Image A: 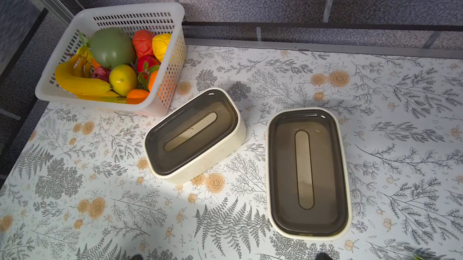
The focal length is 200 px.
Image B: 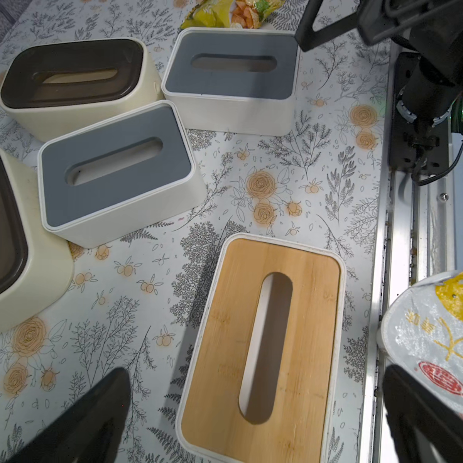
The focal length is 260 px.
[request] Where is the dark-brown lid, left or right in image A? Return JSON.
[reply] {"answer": "right"}
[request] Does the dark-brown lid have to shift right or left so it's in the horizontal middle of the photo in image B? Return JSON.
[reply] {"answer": "right"}
